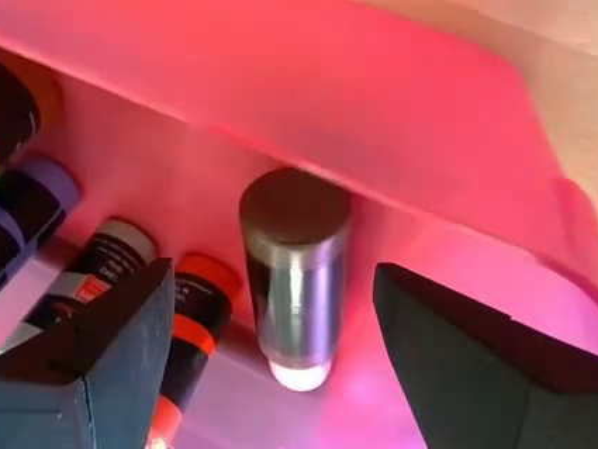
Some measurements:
How far is the tray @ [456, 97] from the fingertips, broken down into sideways, up-down and forward-back, in millimetres? Use signs: + is left and down and forward. [-31, -44, -12]
Q: how far are the fingertips from the silver bottle, in millimetres? 36
